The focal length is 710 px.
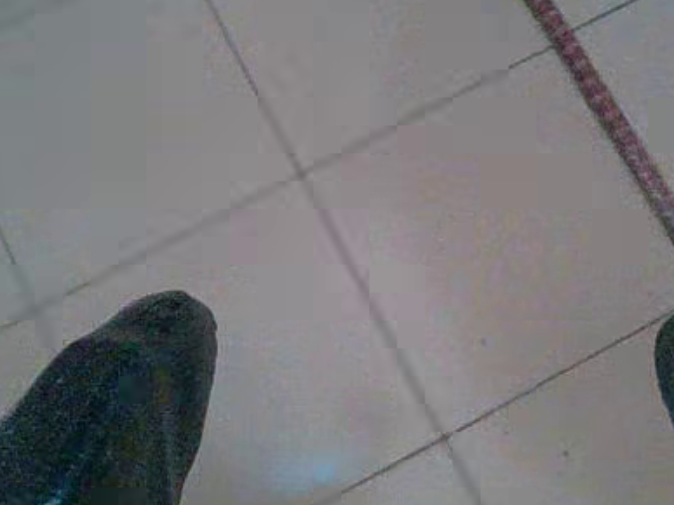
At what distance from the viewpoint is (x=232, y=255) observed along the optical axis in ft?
2.261

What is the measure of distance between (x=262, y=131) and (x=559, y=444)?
423mm

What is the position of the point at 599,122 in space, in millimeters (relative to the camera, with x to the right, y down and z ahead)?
(267, -132, 703)

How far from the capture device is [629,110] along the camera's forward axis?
2.326ft

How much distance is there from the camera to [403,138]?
707 mm

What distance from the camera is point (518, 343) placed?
0.661 m

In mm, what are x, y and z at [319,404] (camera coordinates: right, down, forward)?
(-17, 144, 656)

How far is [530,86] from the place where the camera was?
0.710m

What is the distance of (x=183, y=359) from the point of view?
89 mm

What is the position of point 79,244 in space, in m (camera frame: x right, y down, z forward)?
(-0.253, -0.008, 0.695)

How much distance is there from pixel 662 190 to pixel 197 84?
0.485 metres

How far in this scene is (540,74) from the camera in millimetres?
712

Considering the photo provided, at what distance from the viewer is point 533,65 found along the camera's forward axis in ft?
2.342

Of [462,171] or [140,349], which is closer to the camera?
[140,349]

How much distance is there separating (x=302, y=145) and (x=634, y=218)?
34.0 cm

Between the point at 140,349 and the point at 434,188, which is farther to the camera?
the point at 434,188

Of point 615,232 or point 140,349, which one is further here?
point 615,232

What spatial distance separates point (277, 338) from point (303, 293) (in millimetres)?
50

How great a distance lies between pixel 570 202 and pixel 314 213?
254 millimetres

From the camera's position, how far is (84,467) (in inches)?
2.48

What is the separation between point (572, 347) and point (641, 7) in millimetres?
371
